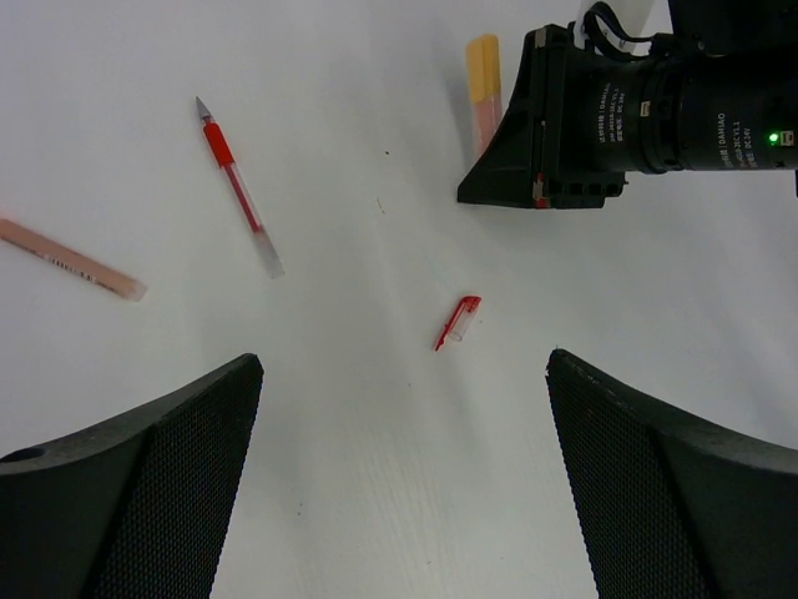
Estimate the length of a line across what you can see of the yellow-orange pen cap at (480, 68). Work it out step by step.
Physical span: about 2.4 cm
Edges: (468, 69), (499, 67)
Span in pixels = sqrt((499 - 468)^2 + (69 - 67)^2) = 31 px
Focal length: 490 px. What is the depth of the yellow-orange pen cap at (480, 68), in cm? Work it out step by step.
Depth = focal length * physical span / span in pixels = 490 * 2.4 / 31 = 37.9 cm
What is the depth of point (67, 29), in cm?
31.6
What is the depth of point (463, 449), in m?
0.312
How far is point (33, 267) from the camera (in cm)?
26.7
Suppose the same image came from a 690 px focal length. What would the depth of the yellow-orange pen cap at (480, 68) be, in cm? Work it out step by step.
Depth = focal length * physical span / span in pixels = 690 * 2.4 / 31 = 53.4 cm
